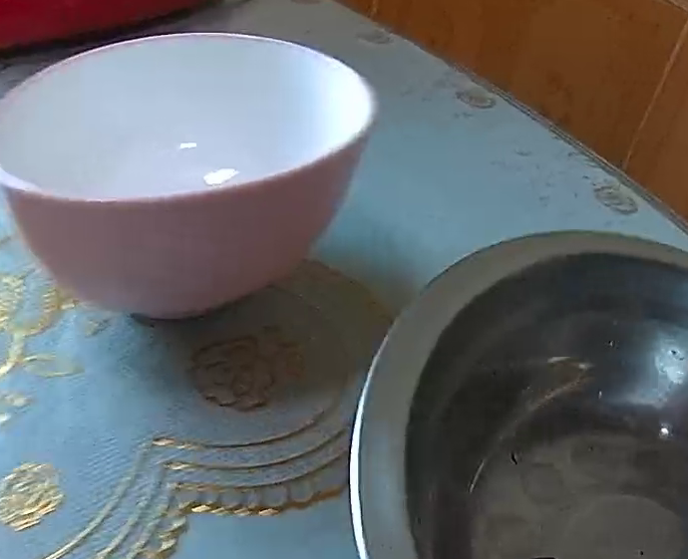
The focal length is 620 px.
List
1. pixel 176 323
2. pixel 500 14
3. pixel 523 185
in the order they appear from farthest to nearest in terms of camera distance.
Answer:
1. pixel 500 14
2. pixel 523 185
3. pixel 176 323

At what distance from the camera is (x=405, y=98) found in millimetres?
383

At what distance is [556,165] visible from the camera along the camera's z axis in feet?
1.114

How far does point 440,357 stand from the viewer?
0.132 meters

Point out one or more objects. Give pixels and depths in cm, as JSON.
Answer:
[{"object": "pink bowl", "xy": [172, 167], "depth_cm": 22.9}, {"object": "stainless steel bowl", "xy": [668, 475], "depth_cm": 16.5}]

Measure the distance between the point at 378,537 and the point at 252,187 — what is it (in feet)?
0.284

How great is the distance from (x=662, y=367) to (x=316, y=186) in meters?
0.120

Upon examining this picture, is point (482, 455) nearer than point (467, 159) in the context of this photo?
Yes

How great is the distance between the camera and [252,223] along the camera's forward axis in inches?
6.09

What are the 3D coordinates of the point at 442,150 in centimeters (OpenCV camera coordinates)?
(5.1, -7.2, 33.1)

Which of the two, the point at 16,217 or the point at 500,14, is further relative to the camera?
the point at 500,14

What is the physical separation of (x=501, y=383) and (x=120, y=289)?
0.109 meters

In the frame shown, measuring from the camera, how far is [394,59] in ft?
1.439

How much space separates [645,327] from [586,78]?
40.92 inches

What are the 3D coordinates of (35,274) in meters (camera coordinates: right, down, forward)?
(-0.125, -0.008, 0.227)

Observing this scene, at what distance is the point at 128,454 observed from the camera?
17.0cm

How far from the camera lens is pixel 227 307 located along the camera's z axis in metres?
0.221

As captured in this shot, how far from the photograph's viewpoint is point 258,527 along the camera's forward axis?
0.156 meters
